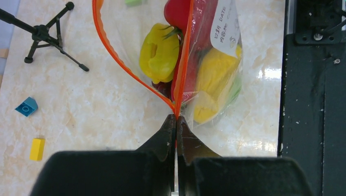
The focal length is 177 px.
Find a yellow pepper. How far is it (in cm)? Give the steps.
Location: (159, 53)
Edge pixels: (152, 81), (167, 24)
Span in the image = √((167 - 152)² + (81 - 24)²) = 59 px
Real span ≈ 7.9 cm
Depth = focal length × real span / span in the image = 177 × 7.9 / 59 = 23.7 cm
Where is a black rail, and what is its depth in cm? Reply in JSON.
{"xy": [315, 82], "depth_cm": 30.6}
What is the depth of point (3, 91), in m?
0.485
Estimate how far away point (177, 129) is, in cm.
11.0
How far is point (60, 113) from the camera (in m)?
0.429
